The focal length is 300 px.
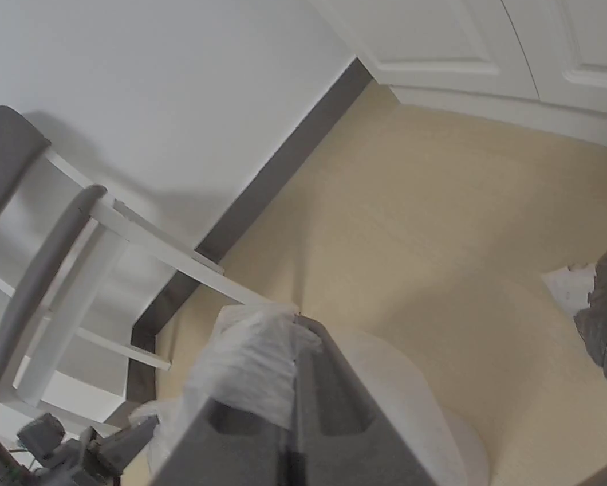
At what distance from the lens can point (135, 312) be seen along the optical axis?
910mm

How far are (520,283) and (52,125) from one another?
1.004 meters

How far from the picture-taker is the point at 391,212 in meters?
0.560

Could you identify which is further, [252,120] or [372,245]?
[252,120]

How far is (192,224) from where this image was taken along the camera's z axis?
0.847 metres

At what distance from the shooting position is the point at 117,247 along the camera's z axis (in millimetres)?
379

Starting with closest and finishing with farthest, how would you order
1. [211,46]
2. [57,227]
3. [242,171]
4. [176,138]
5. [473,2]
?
[473,2], [57,227], [211,46], [176,138], [242,171]

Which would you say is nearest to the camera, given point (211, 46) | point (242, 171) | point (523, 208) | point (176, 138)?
point (523, 208)

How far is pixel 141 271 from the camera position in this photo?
84.9cm

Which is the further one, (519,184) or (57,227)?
(519,184)

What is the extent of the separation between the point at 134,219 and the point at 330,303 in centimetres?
49.7

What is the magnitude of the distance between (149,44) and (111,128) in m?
0.237

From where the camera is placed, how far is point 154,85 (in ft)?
2.028

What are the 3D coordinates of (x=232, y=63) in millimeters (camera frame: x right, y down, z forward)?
(-185, -460, 665)

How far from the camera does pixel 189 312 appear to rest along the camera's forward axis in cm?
91.0

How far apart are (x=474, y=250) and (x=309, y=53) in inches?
26.48

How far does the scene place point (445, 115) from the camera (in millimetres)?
559

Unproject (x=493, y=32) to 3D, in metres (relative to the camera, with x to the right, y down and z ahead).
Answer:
(0.249, -0.247, 0.275)

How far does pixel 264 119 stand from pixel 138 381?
33.57 inches

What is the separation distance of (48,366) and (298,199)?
2.167ft

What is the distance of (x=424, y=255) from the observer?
1.542 ft

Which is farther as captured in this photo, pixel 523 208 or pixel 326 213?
pixel 326 213

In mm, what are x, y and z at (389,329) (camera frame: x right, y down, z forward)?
(131, 136, 456)
